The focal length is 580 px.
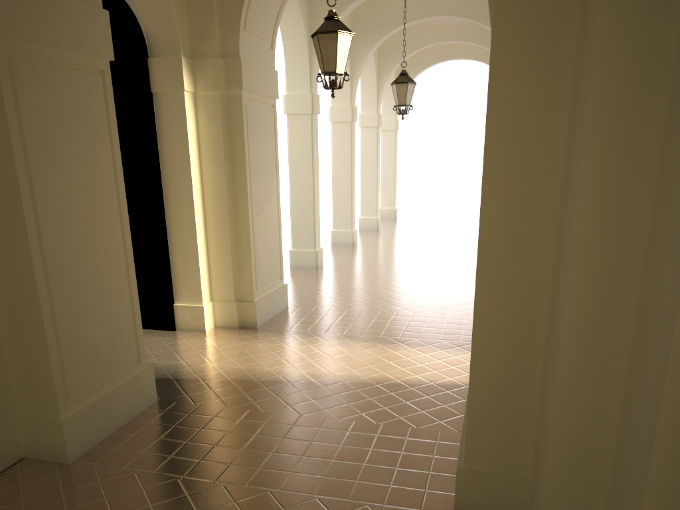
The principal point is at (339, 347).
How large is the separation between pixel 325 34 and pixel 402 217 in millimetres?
19485

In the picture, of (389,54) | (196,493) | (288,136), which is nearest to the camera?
(196,493)

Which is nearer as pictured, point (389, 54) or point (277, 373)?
point (277, 373)

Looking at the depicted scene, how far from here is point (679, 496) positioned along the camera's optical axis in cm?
228

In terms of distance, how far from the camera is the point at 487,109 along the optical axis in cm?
361

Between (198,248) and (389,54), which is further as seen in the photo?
(389,54)

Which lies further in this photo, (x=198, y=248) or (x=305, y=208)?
(x=305, y=208)

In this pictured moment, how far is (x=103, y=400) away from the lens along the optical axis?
19.0 feet

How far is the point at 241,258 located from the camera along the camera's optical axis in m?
9.25

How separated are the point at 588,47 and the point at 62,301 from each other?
4.52 metres

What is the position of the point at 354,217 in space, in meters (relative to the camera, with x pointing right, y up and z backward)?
(0.46, 4.03, -17.97)

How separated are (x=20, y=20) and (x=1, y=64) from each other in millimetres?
407

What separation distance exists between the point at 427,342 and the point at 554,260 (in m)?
5.02

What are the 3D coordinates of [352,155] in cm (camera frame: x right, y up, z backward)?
(38, 570, -1719)

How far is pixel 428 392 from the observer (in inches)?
272

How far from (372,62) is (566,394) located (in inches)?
746

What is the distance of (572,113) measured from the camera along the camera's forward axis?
10.9 feet

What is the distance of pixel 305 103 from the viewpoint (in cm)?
1326

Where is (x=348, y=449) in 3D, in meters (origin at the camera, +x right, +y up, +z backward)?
(0.09, -0.98, -5.59)

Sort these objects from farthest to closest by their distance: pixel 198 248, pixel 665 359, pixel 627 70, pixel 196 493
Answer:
pixel 198 248 → pixel 196 493 → pixel 627 70 → pixel 665 359

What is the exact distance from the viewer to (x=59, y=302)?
517 cm

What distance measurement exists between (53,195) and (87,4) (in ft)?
5.84

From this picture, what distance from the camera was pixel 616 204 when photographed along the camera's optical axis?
2697 millimetres
